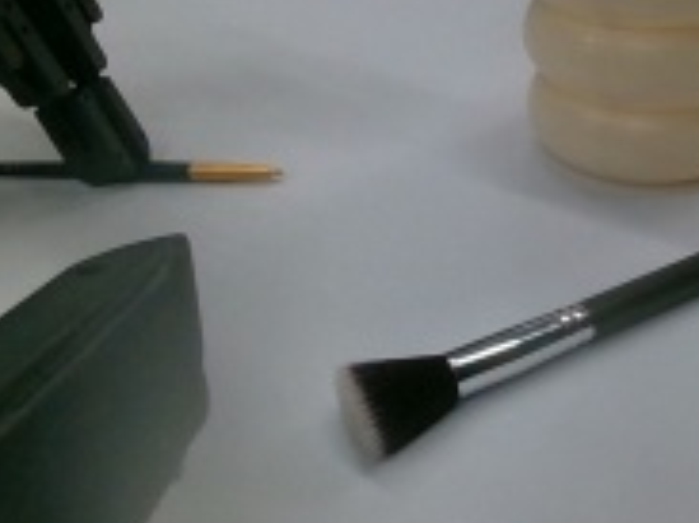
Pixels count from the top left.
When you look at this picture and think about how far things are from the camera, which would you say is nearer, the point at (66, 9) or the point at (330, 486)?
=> point at (330, 486)
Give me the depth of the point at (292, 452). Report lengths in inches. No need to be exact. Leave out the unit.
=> 9
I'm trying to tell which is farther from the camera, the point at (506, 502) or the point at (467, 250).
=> point at (467, 250)
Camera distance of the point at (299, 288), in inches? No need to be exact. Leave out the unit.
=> 12
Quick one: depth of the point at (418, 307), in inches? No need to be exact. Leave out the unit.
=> 11
